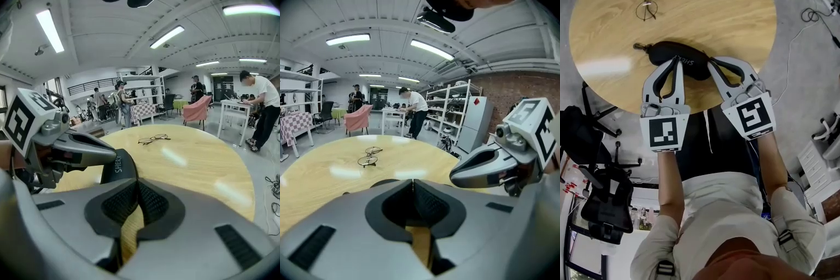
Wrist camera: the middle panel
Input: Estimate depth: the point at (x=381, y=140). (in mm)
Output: 374 mm
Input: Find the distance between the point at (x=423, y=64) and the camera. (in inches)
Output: 111.4 in
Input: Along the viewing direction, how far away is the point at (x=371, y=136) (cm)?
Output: 39.1 cm
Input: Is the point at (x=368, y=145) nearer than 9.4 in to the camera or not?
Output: no
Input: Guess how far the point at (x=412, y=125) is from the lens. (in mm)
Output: 2217 mm
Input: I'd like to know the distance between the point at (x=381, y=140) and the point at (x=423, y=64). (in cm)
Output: 410.6 cm
